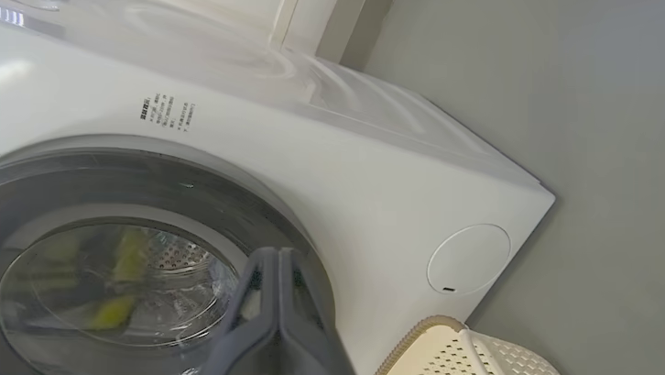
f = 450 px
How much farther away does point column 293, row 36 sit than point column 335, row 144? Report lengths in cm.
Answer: 68.3
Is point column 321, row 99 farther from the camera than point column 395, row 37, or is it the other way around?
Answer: point column 395, row 37
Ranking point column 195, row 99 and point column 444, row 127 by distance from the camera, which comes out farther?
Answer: point column 444, row 127
